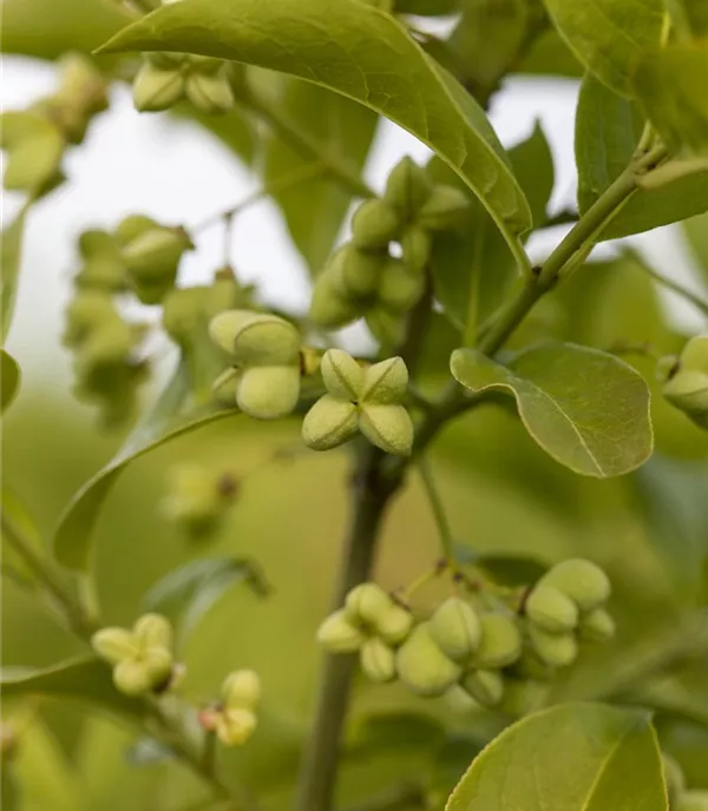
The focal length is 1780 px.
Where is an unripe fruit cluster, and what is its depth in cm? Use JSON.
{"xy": [374, 262], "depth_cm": 21.6}
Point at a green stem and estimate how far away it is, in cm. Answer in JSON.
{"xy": [303, 143], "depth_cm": 26.0}
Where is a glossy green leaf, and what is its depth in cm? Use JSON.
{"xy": [569, 765], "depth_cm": 20.7}
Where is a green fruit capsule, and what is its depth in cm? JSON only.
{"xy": [425, 664], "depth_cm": 21.1}
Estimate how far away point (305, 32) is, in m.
0.185
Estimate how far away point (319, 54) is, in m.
0.187
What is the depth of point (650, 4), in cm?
18.1
